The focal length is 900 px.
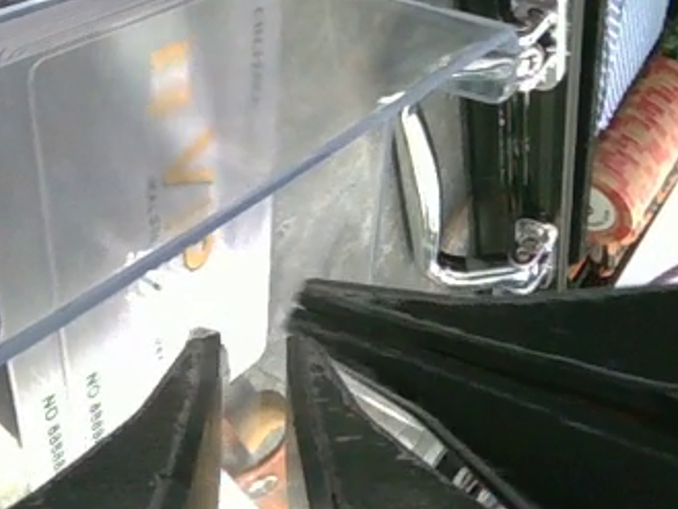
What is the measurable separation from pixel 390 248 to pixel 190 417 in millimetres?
187

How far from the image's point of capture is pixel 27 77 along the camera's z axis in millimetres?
138

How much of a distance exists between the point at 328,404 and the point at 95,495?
0.036 meters

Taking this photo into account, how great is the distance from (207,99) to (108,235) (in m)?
0.034

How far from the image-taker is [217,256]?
20.3 cm

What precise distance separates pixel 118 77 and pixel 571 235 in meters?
0.196

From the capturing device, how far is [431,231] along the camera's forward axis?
28.5 cm

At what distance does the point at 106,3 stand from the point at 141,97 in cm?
2.0

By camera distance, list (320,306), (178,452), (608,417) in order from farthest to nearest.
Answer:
1. (320,306)
2. (608,417)
3. (178,452)

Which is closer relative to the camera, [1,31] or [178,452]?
[178,452]

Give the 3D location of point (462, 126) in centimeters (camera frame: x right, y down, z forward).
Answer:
(3.9, -4.1, 29.0)

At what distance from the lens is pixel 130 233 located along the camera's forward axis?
0.171 meters

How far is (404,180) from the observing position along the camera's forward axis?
0.909 feet

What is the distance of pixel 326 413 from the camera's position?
0.349 ft

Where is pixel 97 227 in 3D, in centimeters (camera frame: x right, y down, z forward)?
(-4.5, -0.5, 16.3)

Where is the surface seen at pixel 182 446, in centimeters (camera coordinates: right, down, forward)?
(-1.7, 2.0, 9.4)

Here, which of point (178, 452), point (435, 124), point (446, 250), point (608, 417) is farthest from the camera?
point (446, 250)

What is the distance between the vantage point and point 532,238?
30.2cm

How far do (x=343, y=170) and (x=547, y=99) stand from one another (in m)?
0.061

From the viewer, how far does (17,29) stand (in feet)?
0.436

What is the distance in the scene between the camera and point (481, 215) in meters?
0.315

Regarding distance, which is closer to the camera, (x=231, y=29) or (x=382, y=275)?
(x=231, y=29)

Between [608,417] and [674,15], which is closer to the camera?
[608,417]
